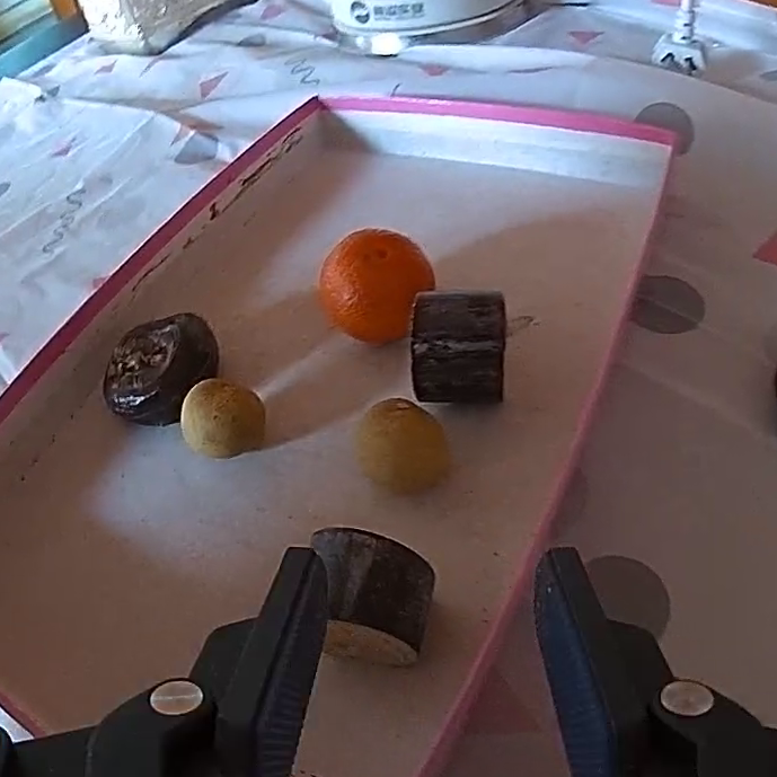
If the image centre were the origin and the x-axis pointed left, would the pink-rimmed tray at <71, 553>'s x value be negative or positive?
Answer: positive
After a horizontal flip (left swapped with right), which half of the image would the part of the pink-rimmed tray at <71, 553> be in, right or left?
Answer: right
